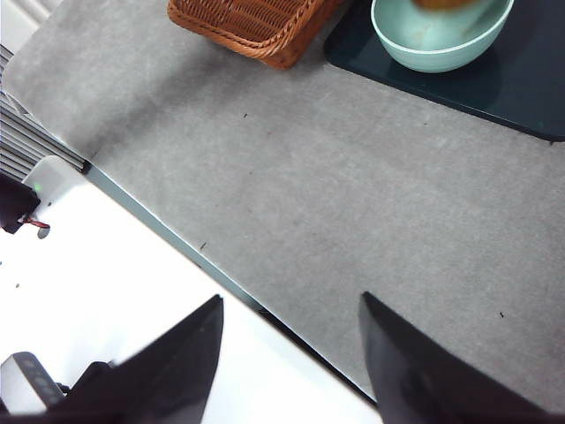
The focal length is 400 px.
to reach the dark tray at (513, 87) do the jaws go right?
yep
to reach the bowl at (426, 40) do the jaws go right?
yep
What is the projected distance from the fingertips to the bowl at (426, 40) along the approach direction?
0.333 meters
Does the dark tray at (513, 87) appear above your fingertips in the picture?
yep
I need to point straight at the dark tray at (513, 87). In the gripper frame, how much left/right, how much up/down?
right by 0.198 meters, then up by 0.045 meters
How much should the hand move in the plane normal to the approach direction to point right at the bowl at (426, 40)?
right by 0.138 meters, then up by 0.087 meters
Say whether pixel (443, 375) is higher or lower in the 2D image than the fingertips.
lower
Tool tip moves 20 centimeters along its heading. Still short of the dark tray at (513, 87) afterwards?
yep
